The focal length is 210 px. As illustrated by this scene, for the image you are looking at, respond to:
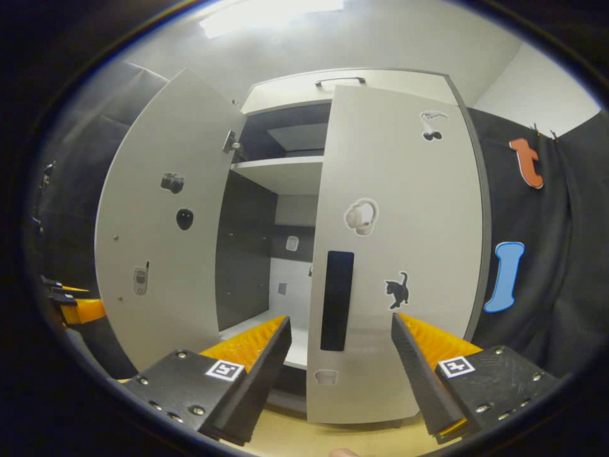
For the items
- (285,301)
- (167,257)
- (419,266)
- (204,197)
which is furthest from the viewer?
(285,301)

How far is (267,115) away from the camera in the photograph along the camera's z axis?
43.7cm

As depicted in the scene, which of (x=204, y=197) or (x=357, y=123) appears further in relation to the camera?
(x=204, y=197)

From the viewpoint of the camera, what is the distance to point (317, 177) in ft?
1.584

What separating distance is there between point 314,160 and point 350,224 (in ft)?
0.706

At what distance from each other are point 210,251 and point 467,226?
0.458 meters

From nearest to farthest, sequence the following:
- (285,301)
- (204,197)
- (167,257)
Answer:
(167,257), (204,197), (285,301)

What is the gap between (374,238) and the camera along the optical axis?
0.765 feet

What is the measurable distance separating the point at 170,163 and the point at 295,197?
458 millimetres

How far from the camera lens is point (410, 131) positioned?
24.2 cm

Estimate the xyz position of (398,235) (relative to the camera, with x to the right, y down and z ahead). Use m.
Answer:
(0.115, 0.009, 0.230)

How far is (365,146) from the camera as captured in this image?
24.8 cm

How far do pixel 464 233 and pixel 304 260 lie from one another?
0.506 metres

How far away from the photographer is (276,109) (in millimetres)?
410

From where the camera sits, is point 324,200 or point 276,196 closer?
point 324,200

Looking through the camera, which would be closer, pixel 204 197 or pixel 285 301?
pixel 204 197

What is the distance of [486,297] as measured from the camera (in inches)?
19.57

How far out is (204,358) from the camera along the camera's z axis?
0.074 metres

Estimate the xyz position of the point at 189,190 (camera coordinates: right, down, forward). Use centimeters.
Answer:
(-21.2, -7.7, 32.6)

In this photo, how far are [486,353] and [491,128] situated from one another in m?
1.009

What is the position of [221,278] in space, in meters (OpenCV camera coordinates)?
(-0.200, 0.130, 0.443)

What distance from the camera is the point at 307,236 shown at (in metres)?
0.661

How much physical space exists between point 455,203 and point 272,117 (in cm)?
46.8
